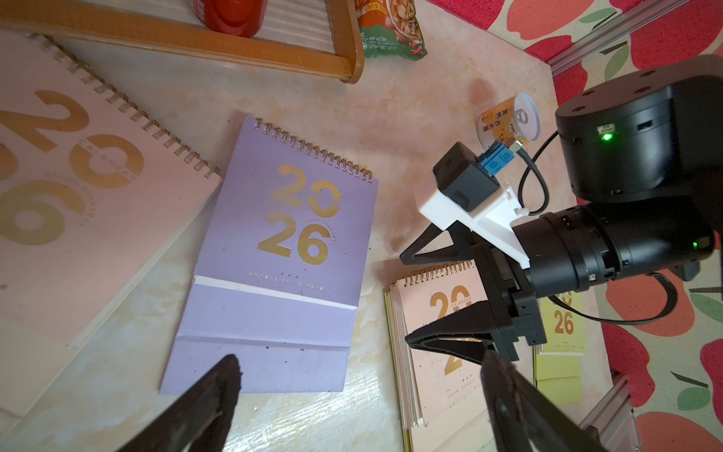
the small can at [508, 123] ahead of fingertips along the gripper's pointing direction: 0.345 m
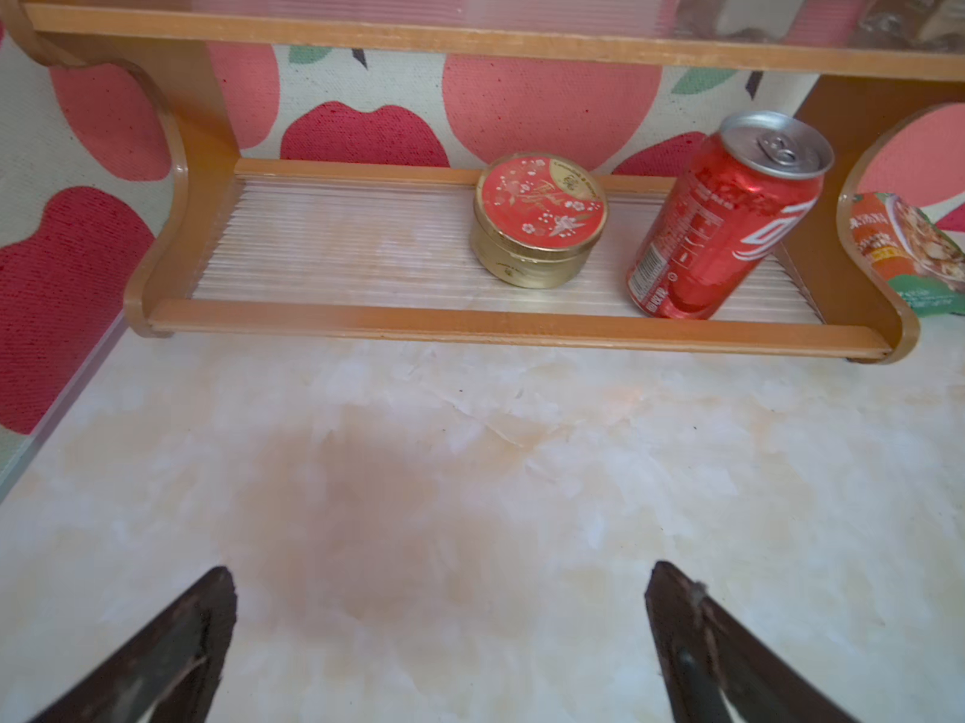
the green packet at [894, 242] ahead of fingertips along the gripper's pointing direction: 0.250 m
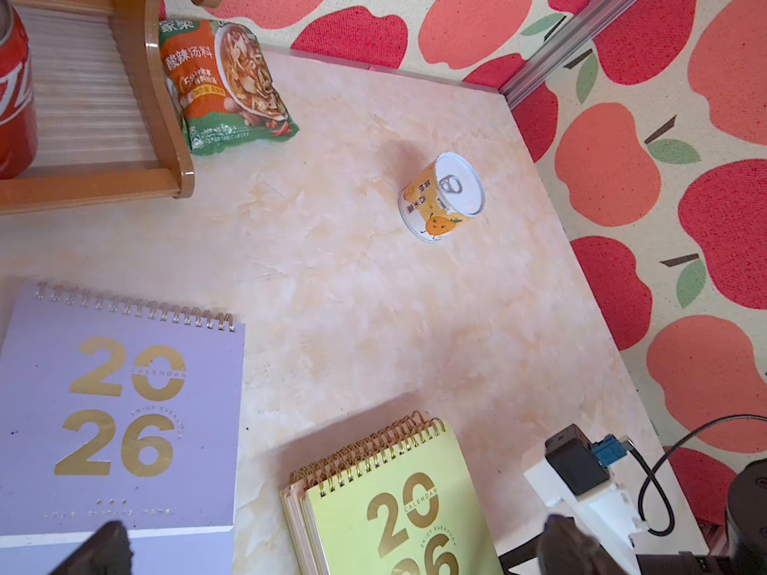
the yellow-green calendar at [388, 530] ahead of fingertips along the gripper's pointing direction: 0.135 m
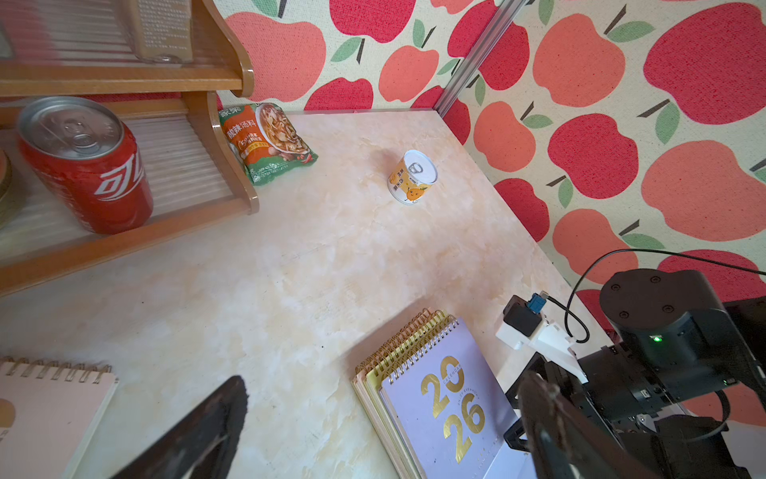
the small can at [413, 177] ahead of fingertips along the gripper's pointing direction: 0.395 m
